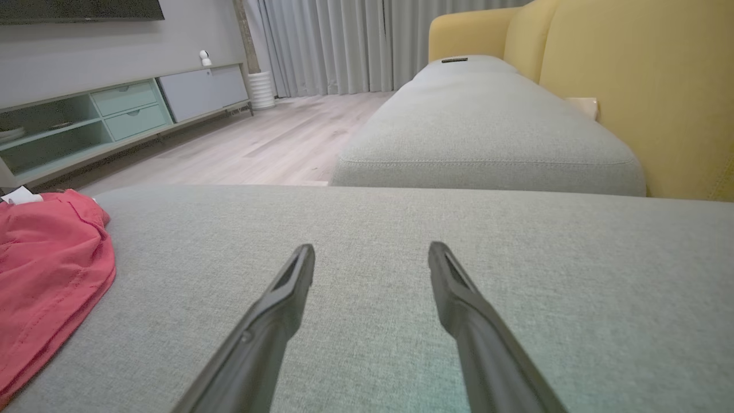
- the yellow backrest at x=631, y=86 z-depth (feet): 1.8
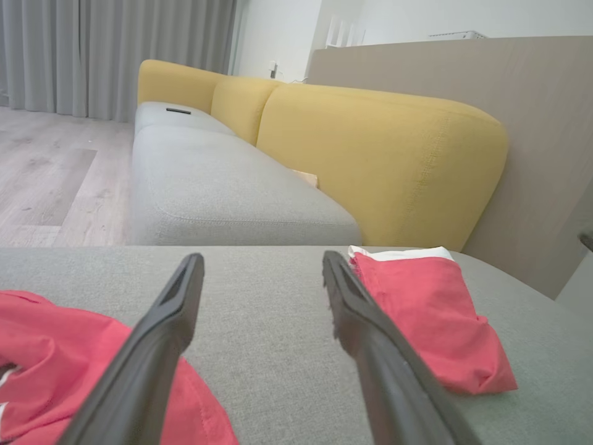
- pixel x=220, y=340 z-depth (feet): 0.9
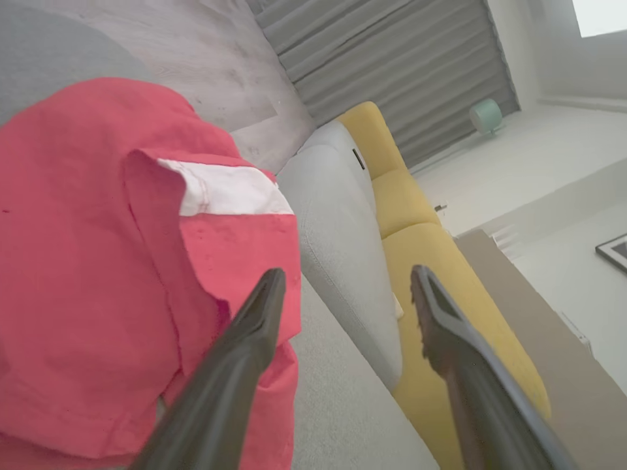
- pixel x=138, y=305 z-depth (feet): 0.6
